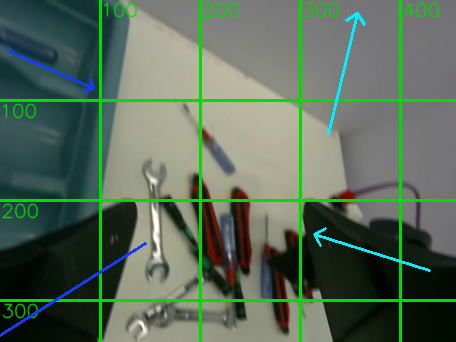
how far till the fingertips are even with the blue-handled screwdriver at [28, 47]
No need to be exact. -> 26 centimetres
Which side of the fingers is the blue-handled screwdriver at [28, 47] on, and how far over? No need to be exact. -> 25 centimetres to the left
